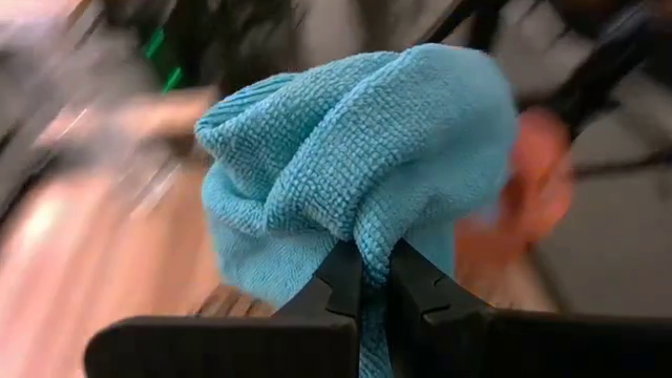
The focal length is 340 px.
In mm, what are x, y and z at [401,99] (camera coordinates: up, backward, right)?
(26, -94, 18)

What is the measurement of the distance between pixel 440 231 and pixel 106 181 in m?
0.587

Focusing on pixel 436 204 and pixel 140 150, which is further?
pixel 140 150

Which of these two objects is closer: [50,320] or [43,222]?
[50,320]

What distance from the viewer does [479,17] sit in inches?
18.01

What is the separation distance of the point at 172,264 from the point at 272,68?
307mm

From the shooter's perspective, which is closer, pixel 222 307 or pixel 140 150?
pixel 222 307

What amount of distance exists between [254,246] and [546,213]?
0.323 m

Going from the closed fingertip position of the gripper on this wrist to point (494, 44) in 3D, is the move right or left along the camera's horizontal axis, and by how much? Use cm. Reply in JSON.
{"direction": "right", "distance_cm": 21.3}

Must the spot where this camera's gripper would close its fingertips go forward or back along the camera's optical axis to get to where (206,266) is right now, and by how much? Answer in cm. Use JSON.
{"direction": "forward", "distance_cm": 32.9}

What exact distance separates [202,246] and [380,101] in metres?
0.425

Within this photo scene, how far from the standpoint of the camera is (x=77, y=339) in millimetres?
390

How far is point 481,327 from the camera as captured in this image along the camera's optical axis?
4.0 cm

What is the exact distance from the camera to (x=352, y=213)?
9.2cm

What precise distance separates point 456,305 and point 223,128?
0.081 meters

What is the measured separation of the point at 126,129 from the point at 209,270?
0.223m

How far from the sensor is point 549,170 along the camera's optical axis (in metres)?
0.359

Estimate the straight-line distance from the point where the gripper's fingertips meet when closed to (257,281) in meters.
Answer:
0.043

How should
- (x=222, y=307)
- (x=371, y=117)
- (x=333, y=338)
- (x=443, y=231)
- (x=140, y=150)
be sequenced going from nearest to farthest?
(x=333, y=338), (x=371, y=117), (x=443, y=231), (x=222, y=307), (x=140, y=150)

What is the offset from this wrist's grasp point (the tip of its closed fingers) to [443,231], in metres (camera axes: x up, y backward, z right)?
(0.006, -0.005, 0.026)

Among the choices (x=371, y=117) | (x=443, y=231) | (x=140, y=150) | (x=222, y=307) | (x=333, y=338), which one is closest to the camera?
(x=333, y=338)

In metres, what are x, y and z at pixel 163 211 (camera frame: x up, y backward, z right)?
(-0.029, -0.496, -0.257)

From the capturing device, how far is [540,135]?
0.386m

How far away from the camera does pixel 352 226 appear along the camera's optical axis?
3.66 inches

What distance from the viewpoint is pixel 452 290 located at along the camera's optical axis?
0.068 meters

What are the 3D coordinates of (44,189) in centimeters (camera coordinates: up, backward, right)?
(0.3, -53.3, -46.6)

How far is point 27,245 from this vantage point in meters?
0.472
